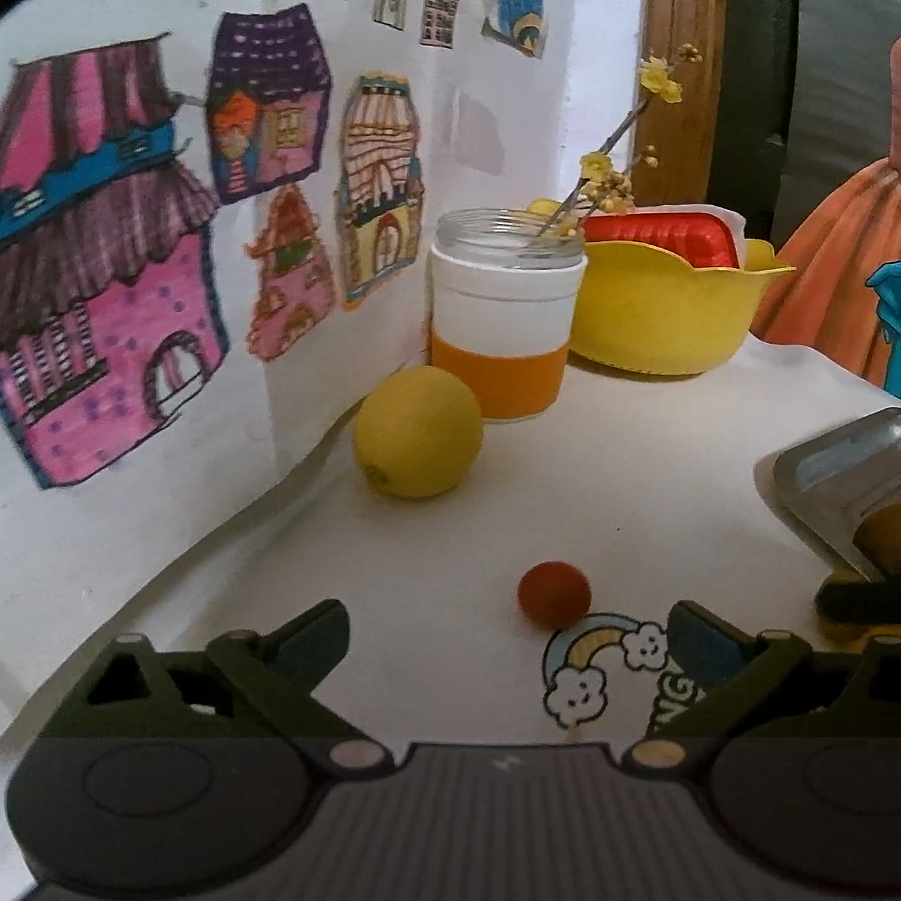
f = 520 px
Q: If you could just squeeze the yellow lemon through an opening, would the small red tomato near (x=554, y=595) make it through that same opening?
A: Yes
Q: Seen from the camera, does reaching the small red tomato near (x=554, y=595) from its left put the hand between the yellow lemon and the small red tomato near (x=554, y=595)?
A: Yes
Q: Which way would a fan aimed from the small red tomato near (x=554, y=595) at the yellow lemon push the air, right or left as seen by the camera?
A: Left
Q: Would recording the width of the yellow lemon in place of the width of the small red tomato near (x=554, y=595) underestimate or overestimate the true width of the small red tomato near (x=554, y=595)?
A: Overestimate
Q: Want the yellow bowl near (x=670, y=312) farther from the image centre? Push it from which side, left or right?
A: Left
